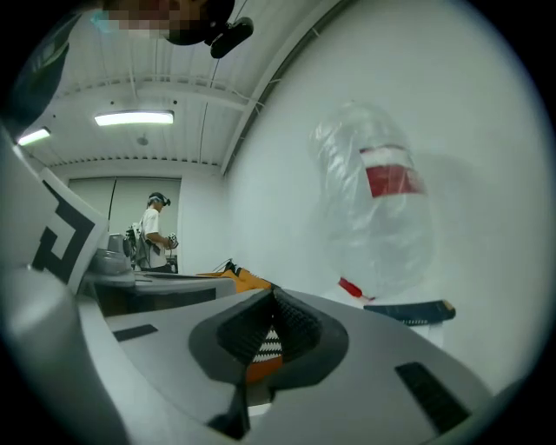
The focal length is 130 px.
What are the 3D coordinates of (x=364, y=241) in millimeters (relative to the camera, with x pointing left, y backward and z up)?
(-159, -213, -29)

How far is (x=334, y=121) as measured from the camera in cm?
25.1

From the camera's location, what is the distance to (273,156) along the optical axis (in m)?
1.101

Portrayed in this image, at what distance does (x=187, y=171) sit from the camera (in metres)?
2.488

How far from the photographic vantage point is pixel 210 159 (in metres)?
2.564

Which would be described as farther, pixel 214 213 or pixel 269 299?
pixel 214 213

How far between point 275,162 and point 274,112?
0.628 m

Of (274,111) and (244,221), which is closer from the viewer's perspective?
(274,111)

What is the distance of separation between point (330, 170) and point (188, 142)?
9.146 feet

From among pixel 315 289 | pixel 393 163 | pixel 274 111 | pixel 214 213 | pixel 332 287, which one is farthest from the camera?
pixel 214 213

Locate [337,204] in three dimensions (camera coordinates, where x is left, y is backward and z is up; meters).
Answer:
(-0.129, -0.264, 0.044)

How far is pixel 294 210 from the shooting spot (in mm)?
838

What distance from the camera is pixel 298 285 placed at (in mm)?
768

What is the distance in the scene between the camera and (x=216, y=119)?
5.222ft

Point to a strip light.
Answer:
(134, 117)

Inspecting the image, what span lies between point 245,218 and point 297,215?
970mm

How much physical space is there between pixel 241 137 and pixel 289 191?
173.0cm

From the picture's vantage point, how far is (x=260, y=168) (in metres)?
1.319
